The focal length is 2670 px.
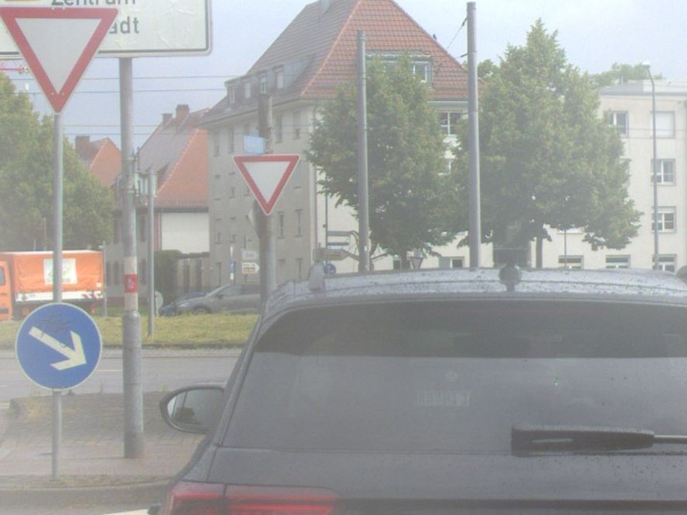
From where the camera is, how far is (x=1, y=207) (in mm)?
18114

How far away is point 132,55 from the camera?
22.3 m

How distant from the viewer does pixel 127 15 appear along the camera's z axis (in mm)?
22379

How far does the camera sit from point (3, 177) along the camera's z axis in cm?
2225

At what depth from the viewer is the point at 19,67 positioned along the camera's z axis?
18064mm

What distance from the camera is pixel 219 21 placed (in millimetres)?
22439

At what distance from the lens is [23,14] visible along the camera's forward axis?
18297mm
